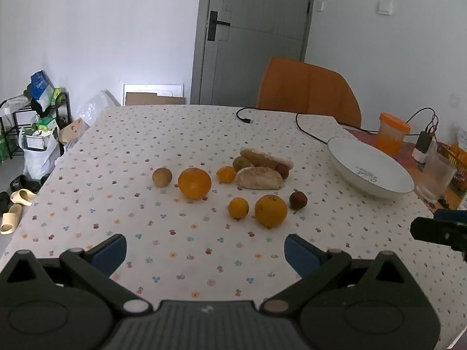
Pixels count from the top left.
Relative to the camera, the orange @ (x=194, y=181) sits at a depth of 29.8 centimeters.
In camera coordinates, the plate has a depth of 43.5 centimeters.
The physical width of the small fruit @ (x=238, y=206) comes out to 2.5 centimeters.
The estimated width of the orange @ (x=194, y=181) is 4.2 centimeters.
